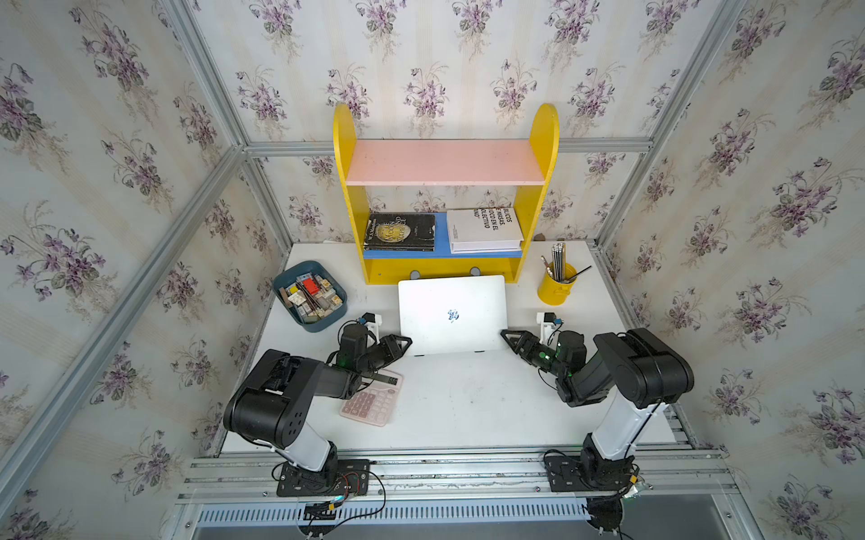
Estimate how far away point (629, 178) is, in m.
1.064
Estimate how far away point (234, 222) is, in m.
0.947
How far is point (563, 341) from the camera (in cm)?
76.2
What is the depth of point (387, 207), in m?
1.165
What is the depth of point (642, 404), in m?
0.511
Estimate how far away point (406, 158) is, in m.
0.865
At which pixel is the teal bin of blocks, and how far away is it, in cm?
(310, 293), 104.3 cm
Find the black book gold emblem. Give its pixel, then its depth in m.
(384, 231), 1.042 m
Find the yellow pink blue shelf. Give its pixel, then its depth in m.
(365, 163), 0.855 m
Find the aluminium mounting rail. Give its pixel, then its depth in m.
(244, 492), 0.726 m
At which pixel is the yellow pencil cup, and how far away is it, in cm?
(553, 292), 100.1 cm
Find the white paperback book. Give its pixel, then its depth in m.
(468, 231), 1.011 m
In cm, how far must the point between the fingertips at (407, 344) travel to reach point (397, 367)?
7.2
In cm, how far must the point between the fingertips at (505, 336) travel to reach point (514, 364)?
8.1
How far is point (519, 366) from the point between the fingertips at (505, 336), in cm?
9.1
